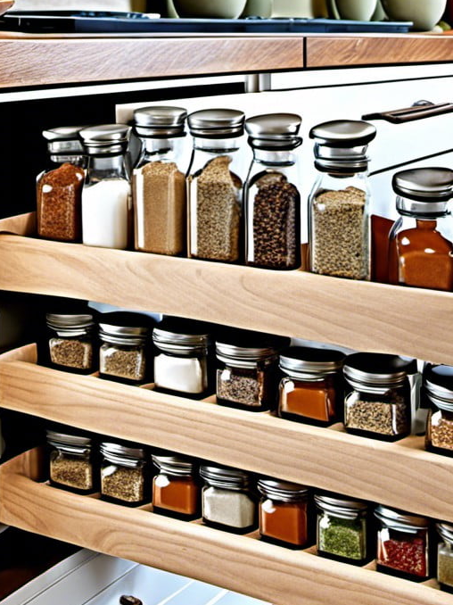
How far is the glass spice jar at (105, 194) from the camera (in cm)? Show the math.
Edge pixels: (104, 124), (106, 248)
Real span ≈ 12.5 cm
Span in the image = √((106 − 104)² + (248 − 124)²) = 124 px
Focal length ≈ 1010 px
Depth = focal length × real span / span in the image = 1010 × 12.5 / 124 = 101.8 cm
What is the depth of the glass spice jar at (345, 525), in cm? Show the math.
Edge pixels: (341, 497), (341, 562)
Real span ≈ 5.9 cm
Span in the image = 562 − 497 = 65 px
Depth = focal length × real span / span in the image = 1010 × 5.9 / 65 = 91.7 cm
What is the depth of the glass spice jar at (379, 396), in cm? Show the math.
Edge pixels: (379, 353), (379, 439)
Real span ≈ 7.7 cm
Span in the image = 439 − 353 = 86 px
Depth = focal length × real span / span in the image = 1010 × 7.7 / 86 = 90.4 cm
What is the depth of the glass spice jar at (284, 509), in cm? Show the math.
Edge pixels: (284, 481), (284, 547)
Real span ≈ 6.1 cm
Span in the image = 547 − 481 = 66 px
Depth = focal length × real span / span in the image = 1010 × 6.1 / 66 = 93.3 cm
